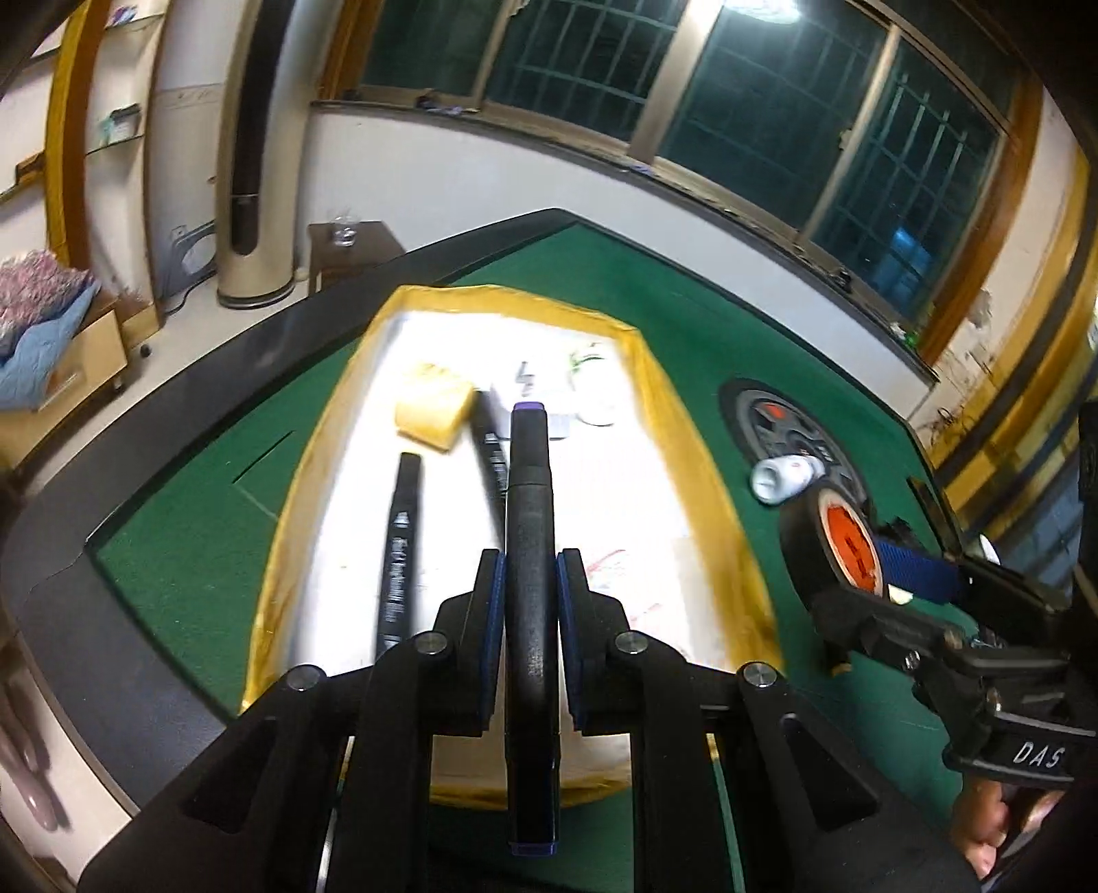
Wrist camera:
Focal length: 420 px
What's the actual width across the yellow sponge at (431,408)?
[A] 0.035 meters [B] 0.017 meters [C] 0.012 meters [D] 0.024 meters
A
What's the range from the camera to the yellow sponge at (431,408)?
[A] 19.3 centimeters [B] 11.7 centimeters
A
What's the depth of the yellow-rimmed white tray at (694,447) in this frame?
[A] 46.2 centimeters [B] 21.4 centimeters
B
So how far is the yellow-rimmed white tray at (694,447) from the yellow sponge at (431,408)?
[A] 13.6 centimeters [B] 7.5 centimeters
A
